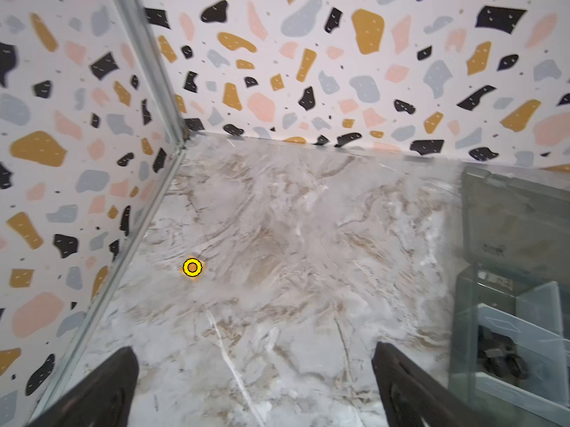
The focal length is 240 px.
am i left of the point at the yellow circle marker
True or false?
False

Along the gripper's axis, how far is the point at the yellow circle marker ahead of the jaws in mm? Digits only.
241

